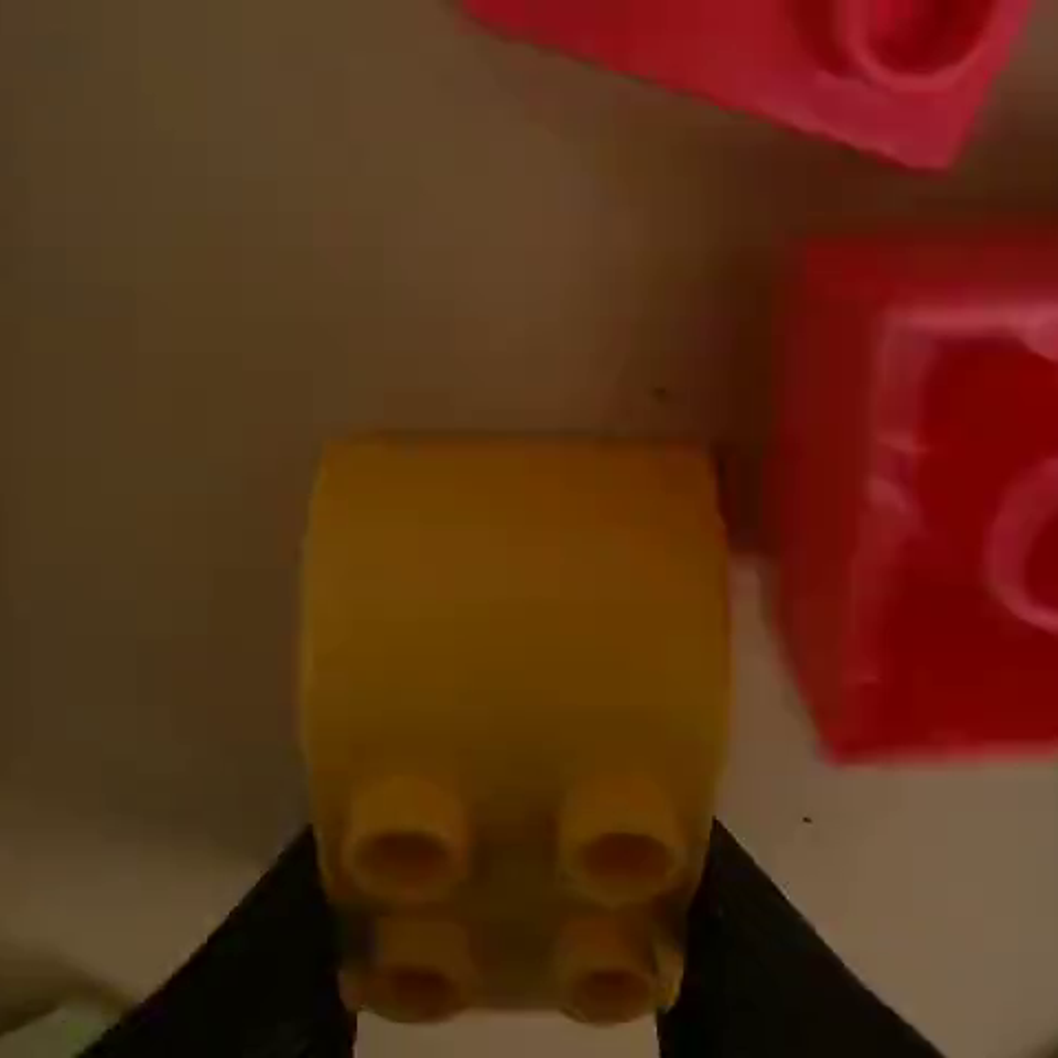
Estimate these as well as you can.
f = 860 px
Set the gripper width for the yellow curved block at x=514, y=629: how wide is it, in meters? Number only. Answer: 0.032
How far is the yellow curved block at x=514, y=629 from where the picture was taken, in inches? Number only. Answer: 2.5
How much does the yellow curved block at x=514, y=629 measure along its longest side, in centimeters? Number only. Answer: 5.1
